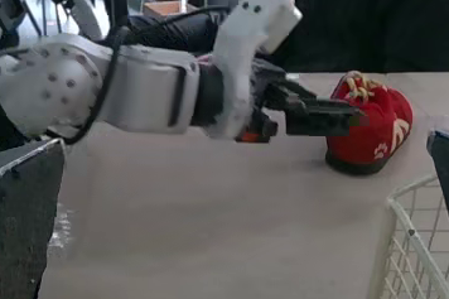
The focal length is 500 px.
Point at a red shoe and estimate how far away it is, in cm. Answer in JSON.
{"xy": [361, 153], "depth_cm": 42.8}
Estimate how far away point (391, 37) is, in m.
0.79
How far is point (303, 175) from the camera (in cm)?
43.8
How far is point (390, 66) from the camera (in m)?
0.80
